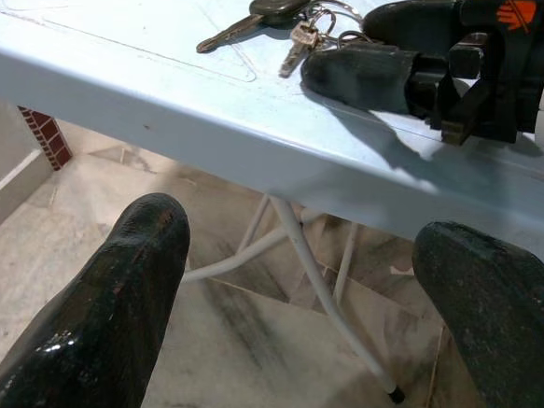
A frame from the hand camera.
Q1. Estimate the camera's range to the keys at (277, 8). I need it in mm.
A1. Approximately 223 mm.

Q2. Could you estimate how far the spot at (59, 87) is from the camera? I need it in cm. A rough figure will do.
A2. Approximately 20 cm.

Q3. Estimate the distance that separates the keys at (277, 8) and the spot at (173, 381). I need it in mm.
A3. Approximately 790 mm.

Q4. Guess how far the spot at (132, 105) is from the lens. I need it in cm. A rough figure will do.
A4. Approximately 19 cm.

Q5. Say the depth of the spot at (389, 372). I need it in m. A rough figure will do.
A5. Approximately 0.83 m.

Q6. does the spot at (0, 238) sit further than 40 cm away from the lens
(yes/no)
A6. Yes.

